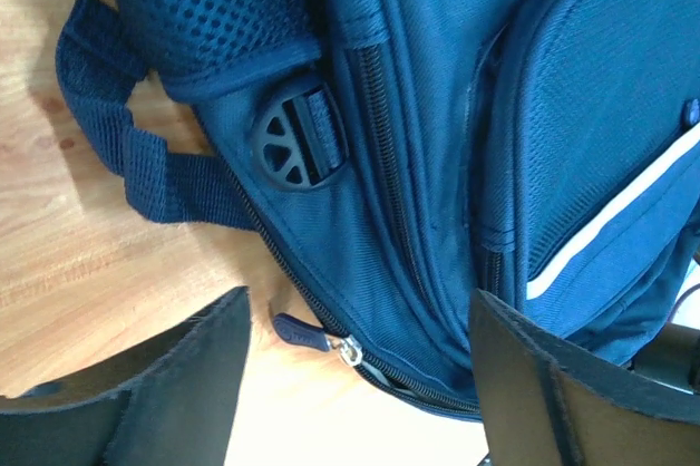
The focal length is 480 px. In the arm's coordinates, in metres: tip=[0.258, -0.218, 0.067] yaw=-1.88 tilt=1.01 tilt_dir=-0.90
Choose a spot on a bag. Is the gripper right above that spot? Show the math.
Bag: pixel (464, 119)
Where the gripper would land: (311, 285)
Gap right in the image ~ 0.029 m
Gap up in the image ~ 0.055 m
Image right, in the arm's axes = (cos(yaw), sin(yaw)) = (cos(-1.88), sin(-1.88)) = (-0.304, -0.953)
Image up, in the arm's axes = (-sin(yaw), cos(yaw)) = (0.953, -0.304)
Move = gap right * image right + gap up * image up = 0.029 * (-0.304, -0.953) + 0.055 * (0.953, -0.304) = (0.044, -0.044) m
Target = tip + move = (0.258, -0.218) + (0.044, -0.044) = (0.302, -0.262) m
Distance to move = sqrt(0.044**2 + (-0.044)**2) = 0.062 m
Lined up (within 0.02 m)? 0.062 >= 0.02, so no
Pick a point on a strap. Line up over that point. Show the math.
Strap: pixel (93, 56)
Where the gripper would land: (311, 285)
Gap right in the image ~ -0.059 m
Gap up in the image ~ 0.072 m
Image right, in the arm's axes = (cos(yaw), sin(yaw)) = (cos(-1.88), sin(-1.88)) = (-0.304, -0.953)
Image up, in the arm's axes = (-sin(yaw), cos(yaw)) = (0.953, -0.304)
Move = gap right * image right + gap up * image up = -0.059 * (-0.304, -0.953) + 0.072 * (0.953, -0.304) = (0.087, 0.034) m
Target = tip + move = (0.258, -0.218) + (0.087, 0.034) = (0.345, -0.184) m
Distance to move = sqrt(0.087**2 + 0.034**2) = 0.093 m
Lined up already (within 0.02 m)? 0.093 >= 0.02, so no
